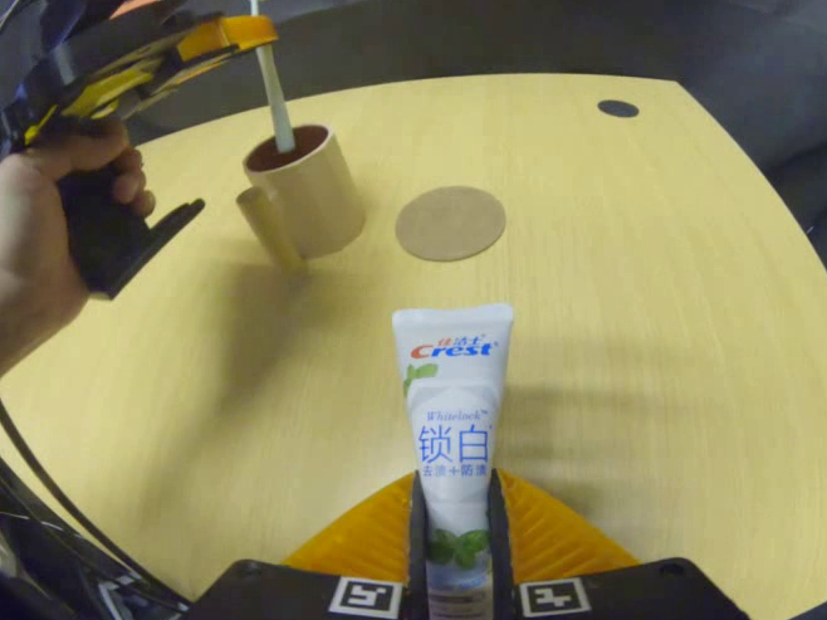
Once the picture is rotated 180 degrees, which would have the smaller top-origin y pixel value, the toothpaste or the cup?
The toothpaste.

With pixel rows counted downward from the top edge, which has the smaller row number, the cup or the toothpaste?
The cup.

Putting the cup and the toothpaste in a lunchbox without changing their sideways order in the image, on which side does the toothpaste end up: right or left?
Right.

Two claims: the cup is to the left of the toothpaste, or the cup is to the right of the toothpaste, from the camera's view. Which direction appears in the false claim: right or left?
Right.

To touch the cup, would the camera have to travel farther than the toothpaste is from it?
Yes.

